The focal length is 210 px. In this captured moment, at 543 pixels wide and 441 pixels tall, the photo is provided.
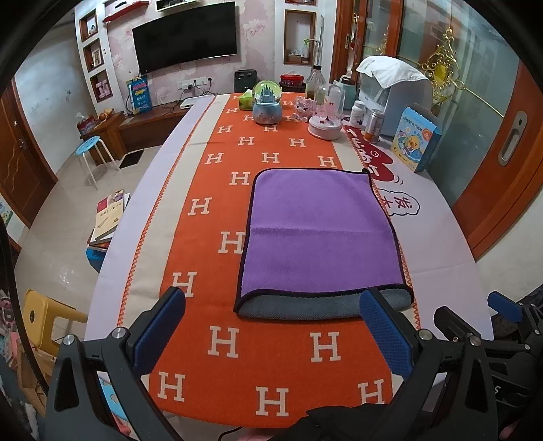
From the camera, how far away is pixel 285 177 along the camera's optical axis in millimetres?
469

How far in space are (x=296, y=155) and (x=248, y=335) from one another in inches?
17.68

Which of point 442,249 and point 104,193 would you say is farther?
point 104,193

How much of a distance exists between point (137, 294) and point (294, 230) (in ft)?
1.03

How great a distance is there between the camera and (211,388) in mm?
226

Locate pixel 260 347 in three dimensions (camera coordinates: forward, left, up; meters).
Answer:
(0.268, 0.014, -0.170)

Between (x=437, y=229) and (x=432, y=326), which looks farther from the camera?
(x=437, y=229)

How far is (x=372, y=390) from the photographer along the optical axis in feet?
0.71

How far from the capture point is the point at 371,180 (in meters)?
0.48

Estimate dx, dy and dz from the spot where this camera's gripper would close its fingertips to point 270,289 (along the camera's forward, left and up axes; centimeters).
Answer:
(16.5, -0.1, -5.2)

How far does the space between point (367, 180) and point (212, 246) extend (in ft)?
1.28

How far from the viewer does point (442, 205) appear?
446mm

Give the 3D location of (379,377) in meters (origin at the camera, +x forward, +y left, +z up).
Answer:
(0.228, -0.168, -0.226)

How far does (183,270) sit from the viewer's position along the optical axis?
0.34 m

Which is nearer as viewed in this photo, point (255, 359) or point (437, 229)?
point (255, 359)

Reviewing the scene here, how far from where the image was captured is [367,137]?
60.1 centimetres

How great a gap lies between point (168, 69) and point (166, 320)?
2.55m

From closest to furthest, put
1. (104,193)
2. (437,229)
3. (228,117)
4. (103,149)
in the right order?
(437,229)
(228,117)
(104,193)
(103,149)

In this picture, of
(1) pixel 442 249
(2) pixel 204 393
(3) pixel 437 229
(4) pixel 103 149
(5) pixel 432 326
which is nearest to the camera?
(2) pixel 204 393

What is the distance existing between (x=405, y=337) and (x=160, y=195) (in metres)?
0.51

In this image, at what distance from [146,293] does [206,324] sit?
125mm

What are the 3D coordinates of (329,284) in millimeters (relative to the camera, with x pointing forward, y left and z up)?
(321, -96, -89)

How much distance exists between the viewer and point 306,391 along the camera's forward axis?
22.6 centimetres

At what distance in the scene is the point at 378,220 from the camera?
39.4 cm

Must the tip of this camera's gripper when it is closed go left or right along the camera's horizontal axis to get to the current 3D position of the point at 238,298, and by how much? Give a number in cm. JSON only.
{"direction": "left", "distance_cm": 4.9}

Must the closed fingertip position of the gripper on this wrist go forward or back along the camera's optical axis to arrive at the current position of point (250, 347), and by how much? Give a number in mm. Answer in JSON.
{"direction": "forward", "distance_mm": 136}

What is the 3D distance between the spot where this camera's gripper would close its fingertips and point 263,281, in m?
0.20
